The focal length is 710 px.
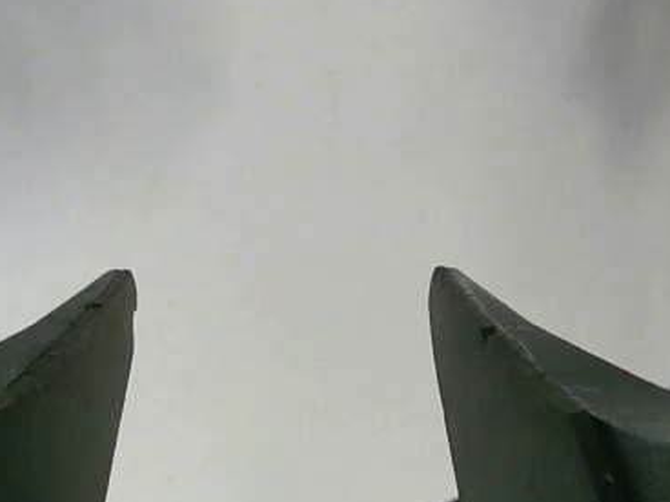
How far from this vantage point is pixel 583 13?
290mm

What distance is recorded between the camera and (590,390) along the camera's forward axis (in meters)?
0.087

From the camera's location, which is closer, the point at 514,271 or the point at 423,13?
the point at 423,13

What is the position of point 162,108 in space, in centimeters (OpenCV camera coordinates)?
(-5.0, -4.2, 20.0)

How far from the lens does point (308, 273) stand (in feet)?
0.869

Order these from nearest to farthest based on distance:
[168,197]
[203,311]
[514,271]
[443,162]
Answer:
[168,197], [203,311], [443,162], [514,271]

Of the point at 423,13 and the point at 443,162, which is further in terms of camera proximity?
the point at 443,162

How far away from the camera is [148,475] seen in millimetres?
262

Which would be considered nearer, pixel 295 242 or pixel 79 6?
pixel 79 6

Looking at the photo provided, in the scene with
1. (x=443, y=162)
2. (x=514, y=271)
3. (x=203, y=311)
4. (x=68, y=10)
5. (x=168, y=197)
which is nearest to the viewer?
(x=68, y=10)

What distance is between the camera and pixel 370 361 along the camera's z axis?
309 millimetres

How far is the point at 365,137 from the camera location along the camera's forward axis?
0.251m

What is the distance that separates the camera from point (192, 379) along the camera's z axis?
25.4 cm

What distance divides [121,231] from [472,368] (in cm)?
12.9

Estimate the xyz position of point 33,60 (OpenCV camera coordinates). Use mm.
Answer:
(-77, -49, 174)

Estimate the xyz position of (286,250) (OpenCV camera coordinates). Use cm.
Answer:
(-1.7, -0.1, 25.3)

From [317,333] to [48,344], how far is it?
18.7 cm

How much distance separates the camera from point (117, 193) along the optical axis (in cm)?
20.4

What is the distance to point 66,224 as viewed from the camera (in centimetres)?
19.9

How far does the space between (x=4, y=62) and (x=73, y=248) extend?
58 millimetres

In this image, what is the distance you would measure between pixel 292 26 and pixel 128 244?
84 mm

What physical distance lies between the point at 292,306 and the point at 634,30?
0.196 metres
